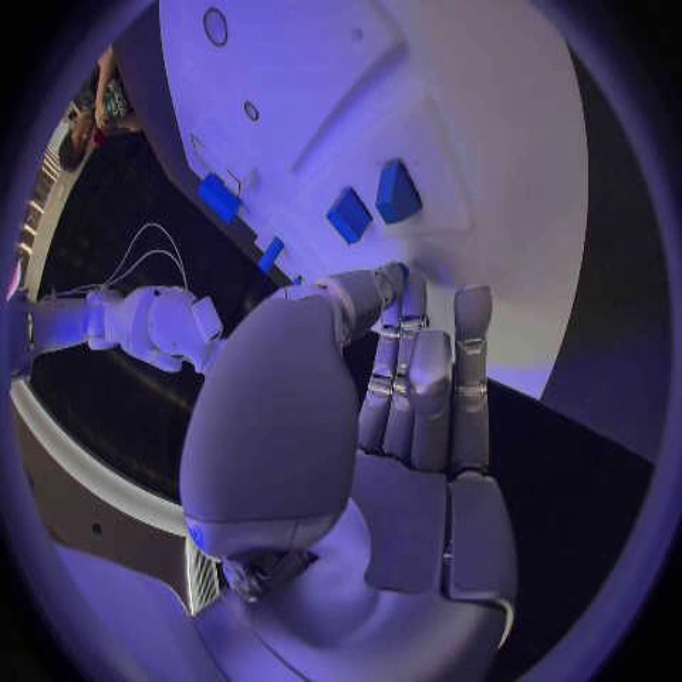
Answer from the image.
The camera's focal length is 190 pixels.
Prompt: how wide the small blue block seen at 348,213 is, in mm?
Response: 20 millimetres

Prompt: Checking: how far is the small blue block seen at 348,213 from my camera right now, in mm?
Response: 96 millimetres

